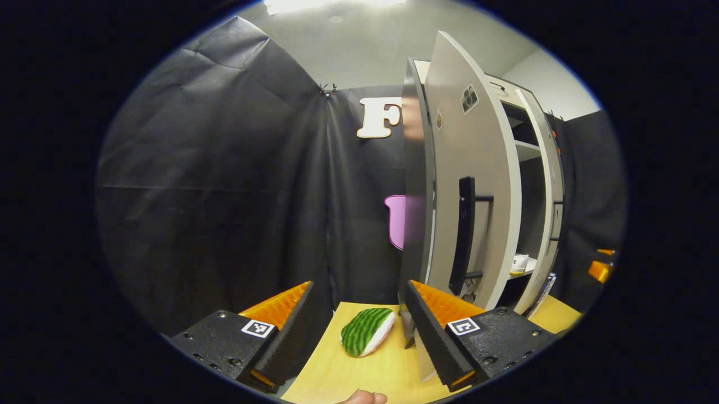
Check whether the distance from the camera to the green-and-white striped slipper-style shoe at pixel x=367, y=331 is below 30 cm.
1. No
2. Yes
1
Tell me the distance from the viewpoint to the surface at x=353, y=186.
1. 91.3 cm
2. 173.3 cm
1
Not the pixel distance, the real one: how far is the green-and-white striped slipper-style shoe at pixel x=367, y=331 from the surface at x=245, y=145?
1. 289.1 cm
2. 143.8 cm
3. 71.5 cm
3
Depth reading at the surface at x=375, y=180?
1. 90.3 cm
2. 21.5 cm
3. 44.1 cm
1
Need to know the nearer one: the surface at x=245, y=145 or the surface at x=362, y=315.
1. the surface at x=362, y=315
2. the surface at x=245, y=145
2
